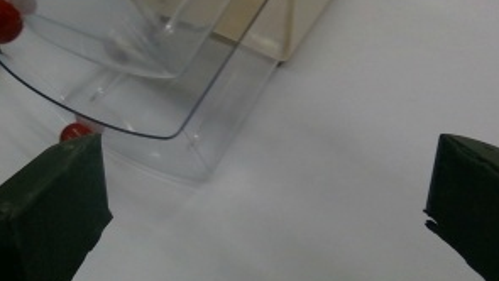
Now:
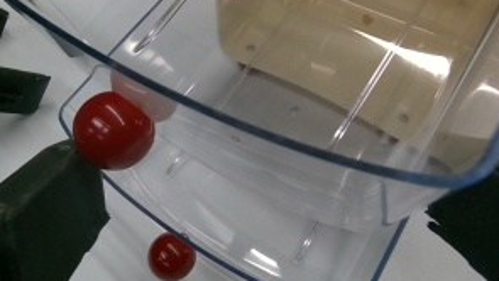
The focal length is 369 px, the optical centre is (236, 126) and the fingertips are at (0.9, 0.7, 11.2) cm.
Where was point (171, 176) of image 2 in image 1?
[95, 102]
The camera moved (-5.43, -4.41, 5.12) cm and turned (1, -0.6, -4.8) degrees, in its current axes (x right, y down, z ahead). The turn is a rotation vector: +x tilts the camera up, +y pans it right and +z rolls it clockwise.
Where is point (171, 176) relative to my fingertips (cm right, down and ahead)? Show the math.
In image 1: (95, 102)
Lens distortion: small
Without the rotation = (95, 102) rotated by (-1, 0.6, 4.8) degrees = (102, 97)
Disparity in y = 97 - 176 = -79 px
Pixels from centre = 97 - 126 = -29 px
Depth = (focal length · move down - pixels from centre · move ahead) / disparity = (369 · (-4.41) - (-29) · 5.12) / (-79) = (-1627.29 - (-148.48)) / (-79) = -1478.81 / (-79) = 18.7 cm
Right of the camera = (x - centre x) · depth / focal length = (171 - 236) · 18.7 / 369 = -3.3 cm
Down from the camera = (y - centre y) · depth / focal length = (176 - 126) · 18.7 / 369 = 2.5 cm
Offset = (right, down, depth) - fingertips = (-3.3, 2.5, 18.7) - (0.9, 0.7, 11.2) = (-4.2, 1.8, 7.5) cm
Between the fingers? no
